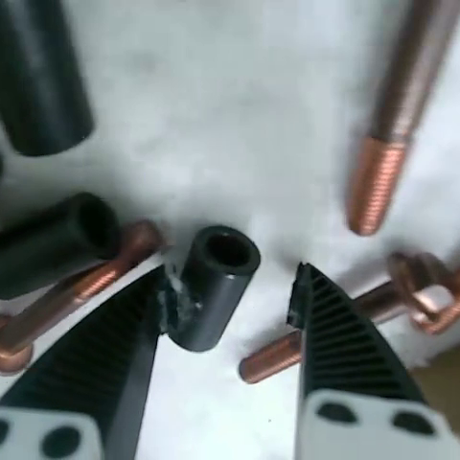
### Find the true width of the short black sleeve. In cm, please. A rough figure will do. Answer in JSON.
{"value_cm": 2}

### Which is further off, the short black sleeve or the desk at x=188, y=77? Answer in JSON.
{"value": "short black sleeve"}

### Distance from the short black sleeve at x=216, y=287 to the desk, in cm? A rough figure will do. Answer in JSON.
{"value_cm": 6}

